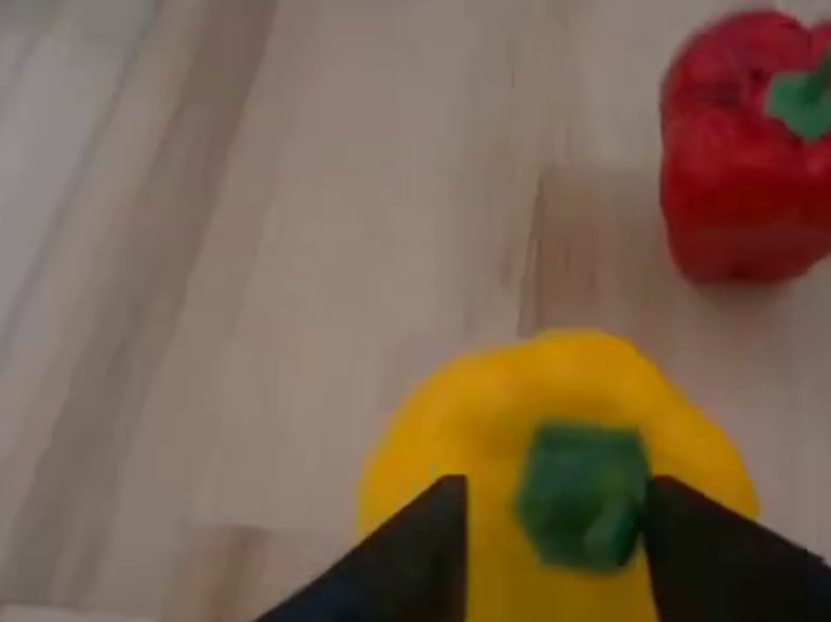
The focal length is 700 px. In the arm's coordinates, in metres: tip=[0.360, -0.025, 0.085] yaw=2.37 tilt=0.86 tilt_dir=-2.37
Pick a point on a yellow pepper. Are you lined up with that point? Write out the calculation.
Yellow pepper: pixel (550, 535)
Going straight down, the gripper lands at: (567, 513)
Offset right in the picture ≈ -0.003 m
Offset up in the picture ≈ -0.003 m
Picture right, in the arm's axes = (cos(yaw), sin(yaw)) = (cos(2.37), sin(2.37)) = (-0.717, 0.697)
Picture up, in the arm's axes = (-sin(yaw), cos(yaw)) = (-0.697, -0.717)
Move = offset right × picture right + offset up × picture up = -0.003 × (-0.717, 0.697) + (-0.003) × (-0.697, -0.717) = (0.004, 0.000) m
New position = tip + move = (0.360, -0.025) + (0.004, 0.000) = (0.364, -0.025) m
Length of the move = √(0.004² + 0.000²) = 0.004 m
Lined up (within 0.02 m)? 0.004 < 0.02, so yes
